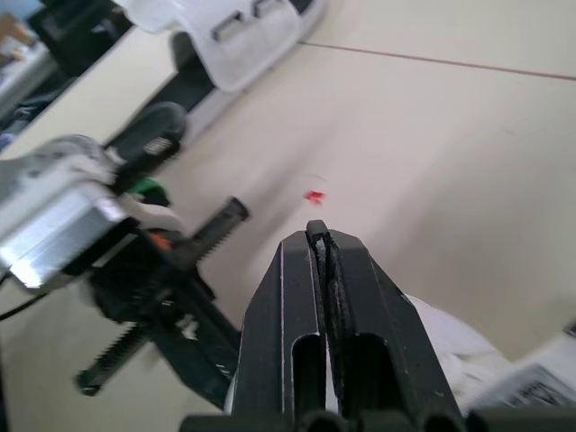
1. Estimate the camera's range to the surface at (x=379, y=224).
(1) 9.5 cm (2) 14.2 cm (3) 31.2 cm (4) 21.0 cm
(4) 21.0 cm
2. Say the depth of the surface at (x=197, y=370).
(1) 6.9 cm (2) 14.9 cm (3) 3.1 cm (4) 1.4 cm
(2) 14.9 cm
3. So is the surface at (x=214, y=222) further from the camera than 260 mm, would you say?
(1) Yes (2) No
(2) No
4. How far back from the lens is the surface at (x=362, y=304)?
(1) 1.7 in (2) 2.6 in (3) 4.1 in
(2) 2.6 in
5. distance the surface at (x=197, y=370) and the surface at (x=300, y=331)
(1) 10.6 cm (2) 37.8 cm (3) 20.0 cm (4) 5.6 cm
(1) 10.6 cm
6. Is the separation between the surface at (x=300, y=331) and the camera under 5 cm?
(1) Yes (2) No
(2) No
